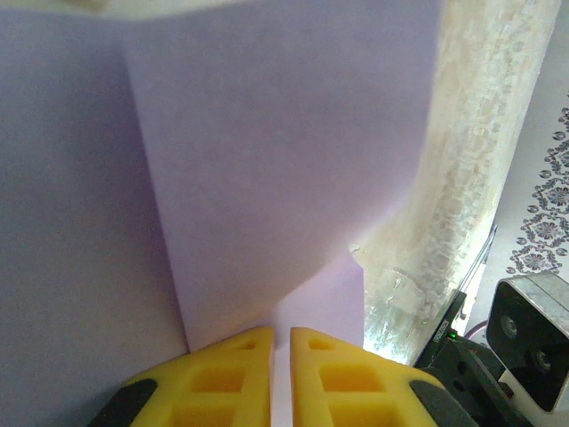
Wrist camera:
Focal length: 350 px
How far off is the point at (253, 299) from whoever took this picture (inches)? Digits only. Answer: 3.5
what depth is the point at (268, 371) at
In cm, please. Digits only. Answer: 7.0
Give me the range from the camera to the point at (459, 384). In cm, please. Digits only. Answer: 17.7
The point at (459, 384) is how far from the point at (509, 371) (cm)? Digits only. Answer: 2.9
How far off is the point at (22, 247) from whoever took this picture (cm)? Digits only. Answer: 4.5
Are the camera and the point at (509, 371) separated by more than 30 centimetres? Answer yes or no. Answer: No
